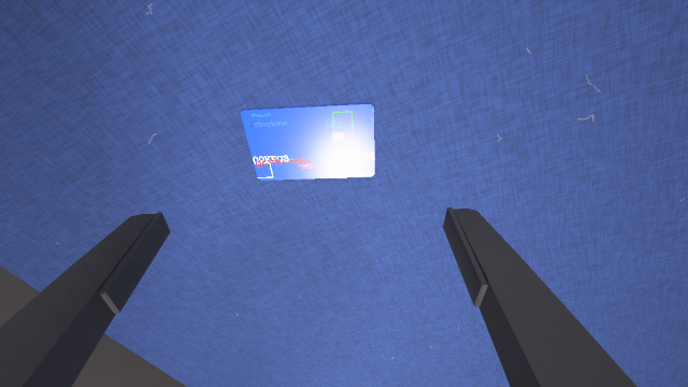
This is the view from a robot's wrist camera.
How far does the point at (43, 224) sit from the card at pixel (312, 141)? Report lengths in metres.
Approximately 0.250 meters
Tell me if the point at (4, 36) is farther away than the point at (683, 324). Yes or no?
No
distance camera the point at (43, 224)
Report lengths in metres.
Approximately 0.272 meters
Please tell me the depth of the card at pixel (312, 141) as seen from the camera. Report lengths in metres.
Approximately 0.215 meters
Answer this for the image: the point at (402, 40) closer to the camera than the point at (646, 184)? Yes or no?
Yes
